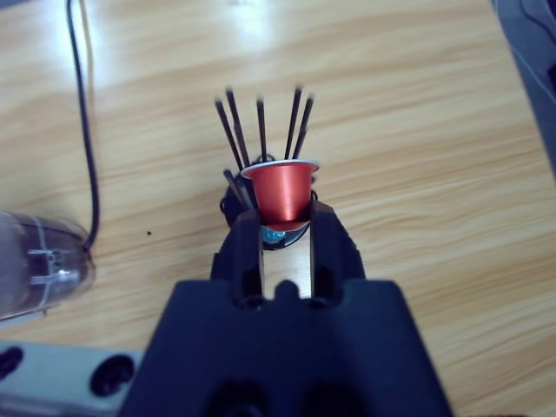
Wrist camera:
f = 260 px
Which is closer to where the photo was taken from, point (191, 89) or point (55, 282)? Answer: point (55, 282)
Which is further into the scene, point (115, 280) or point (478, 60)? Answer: point (478, 60)
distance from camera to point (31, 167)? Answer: approximately 30.9 cm
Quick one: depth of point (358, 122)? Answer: approximately 34.1 cm
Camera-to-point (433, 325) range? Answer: approximately 32.4 cm
